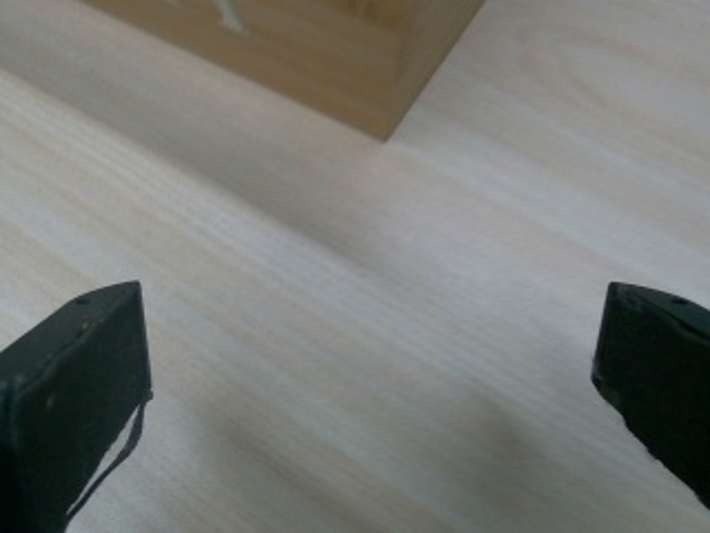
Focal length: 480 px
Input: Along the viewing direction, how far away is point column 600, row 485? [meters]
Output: 0.114 m
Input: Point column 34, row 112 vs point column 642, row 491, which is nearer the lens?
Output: point column 642, row 491
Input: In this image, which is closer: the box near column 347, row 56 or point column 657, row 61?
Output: the box near column 347, row 56
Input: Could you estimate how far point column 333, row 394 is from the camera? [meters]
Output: 0.120 m
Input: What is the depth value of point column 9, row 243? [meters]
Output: 0.133 m
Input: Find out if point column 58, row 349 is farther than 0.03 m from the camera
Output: yes
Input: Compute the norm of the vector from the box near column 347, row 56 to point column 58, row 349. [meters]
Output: 0.102 m
